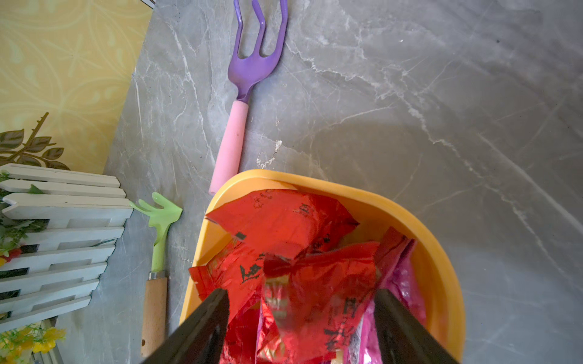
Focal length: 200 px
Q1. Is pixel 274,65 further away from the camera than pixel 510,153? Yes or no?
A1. Yes.

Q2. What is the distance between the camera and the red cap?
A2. The camera can't see the red cap from here.

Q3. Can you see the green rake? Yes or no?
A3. Yes.

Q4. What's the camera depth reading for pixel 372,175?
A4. 0.169 m.

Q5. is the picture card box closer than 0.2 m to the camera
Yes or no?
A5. I can't tell, because I don't see any picture card box.

